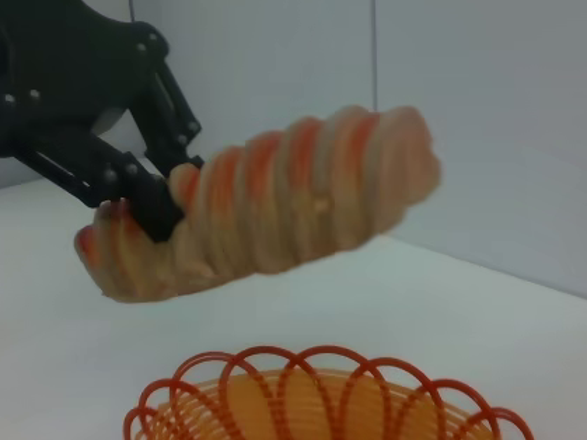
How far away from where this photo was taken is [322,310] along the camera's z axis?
0.59 meters

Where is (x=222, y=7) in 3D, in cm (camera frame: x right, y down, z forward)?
(-7.2, -21.4, 84.9)

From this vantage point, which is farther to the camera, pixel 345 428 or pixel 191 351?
pixel 191 351

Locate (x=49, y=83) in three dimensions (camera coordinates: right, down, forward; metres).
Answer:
(-0.087, -0.049, 0.301)

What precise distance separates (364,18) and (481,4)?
0.12m

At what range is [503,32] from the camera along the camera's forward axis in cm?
57.9

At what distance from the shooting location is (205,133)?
937mm

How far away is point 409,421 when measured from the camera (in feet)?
1.31

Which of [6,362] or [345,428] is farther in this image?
[6,362]

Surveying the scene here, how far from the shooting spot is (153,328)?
0.58 m

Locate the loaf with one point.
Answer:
[275,208]

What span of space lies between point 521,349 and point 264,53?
40.8 centimetres

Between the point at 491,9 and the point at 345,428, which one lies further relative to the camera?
the point at 491,9

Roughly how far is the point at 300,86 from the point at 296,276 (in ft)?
0.68

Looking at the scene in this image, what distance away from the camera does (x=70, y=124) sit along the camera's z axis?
30.4 cm

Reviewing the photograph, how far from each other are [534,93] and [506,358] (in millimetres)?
179

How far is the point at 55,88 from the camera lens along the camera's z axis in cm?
30.2

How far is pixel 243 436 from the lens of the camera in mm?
417
